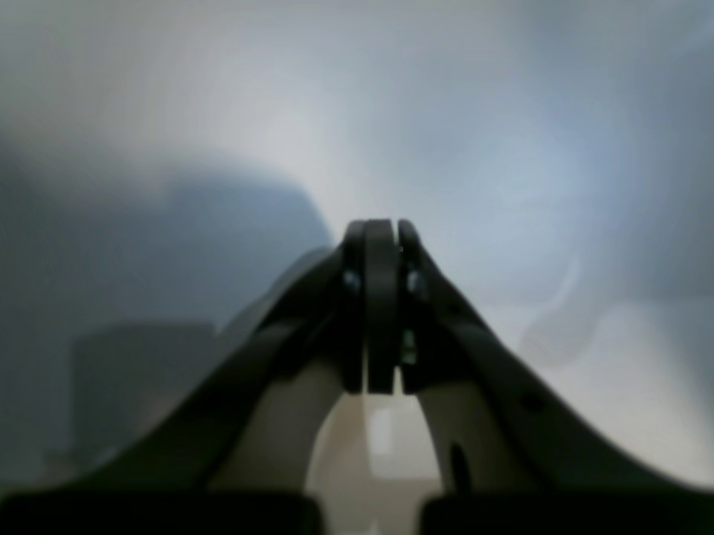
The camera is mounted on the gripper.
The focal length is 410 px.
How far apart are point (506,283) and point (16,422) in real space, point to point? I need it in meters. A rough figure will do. 0.18 metres
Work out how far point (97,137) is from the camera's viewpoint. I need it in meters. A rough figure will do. 0.15 metres
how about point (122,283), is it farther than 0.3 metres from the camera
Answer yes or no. no
